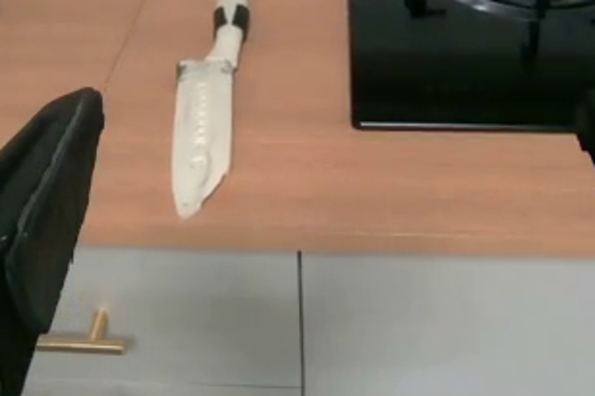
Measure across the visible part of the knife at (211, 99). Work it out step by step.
Real size ≈ 4.2 cm
Endpoints: (177, 95), (233, 102)
Size in the image = √((233 − 177)² + (102 − 95)²) = 56 px
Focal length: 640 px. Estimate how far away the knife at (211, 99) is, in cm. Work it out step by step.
Distance from the camera = focal length × real size / size in the image = 640 × 4.2 / 56 = 48.0 cm
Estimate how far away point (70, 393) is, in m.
0.578
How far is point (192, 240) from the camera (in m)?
0.401
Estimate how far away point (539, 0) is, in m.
0.549
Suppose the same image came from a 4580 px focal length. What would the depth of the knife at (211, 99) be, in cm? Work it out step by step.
Distance from the camera = focal length × real size / size in the image = 4580 × 4.2 / 56 = 343.5 cm
